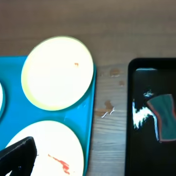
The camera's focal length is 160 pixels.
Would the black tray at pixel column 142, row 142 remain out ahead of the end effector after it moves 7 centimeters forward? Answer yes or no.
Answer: Yes
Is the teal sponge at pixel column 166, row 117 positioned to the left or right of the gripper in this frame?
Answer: Right
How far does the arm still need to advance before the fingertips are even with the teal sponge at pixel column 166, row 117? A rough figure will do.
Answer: About 19 centimeters
